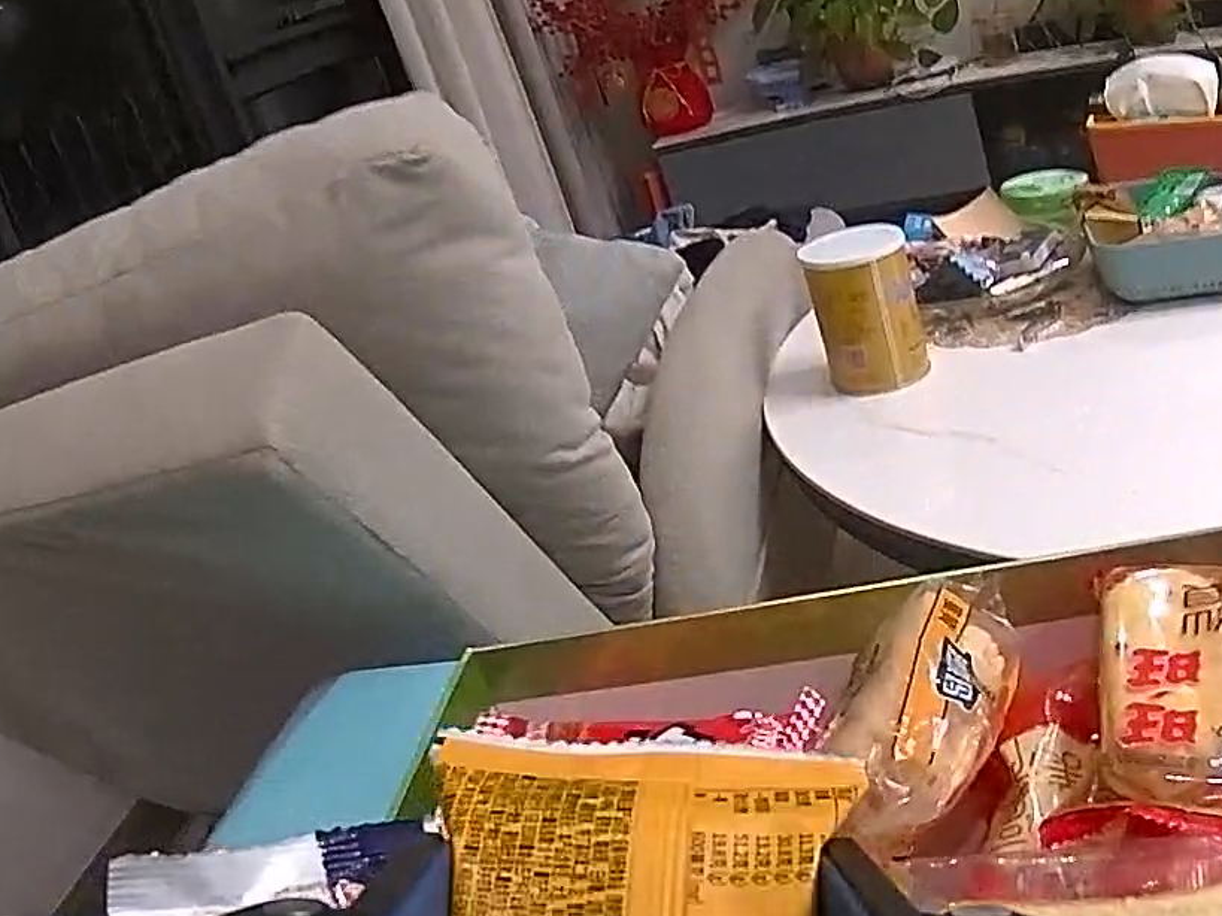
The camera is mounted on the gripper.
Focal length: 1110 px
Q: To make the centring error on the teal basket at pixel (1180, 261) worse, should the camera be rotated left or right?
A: left
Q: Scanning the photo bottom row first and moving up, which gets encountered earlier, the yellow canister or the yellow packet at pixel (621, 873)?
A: the yellow packet
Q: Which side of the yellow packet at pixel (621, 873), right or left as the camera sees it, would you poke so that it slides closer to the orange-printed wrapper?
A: left
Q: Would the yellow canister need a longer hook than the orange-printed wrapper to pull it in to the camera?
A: yes
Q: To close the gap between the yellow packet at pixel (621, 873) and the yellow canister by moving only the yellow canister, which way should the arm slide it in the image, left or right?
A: left
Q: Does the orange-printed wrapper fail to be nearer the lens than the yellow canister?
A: no
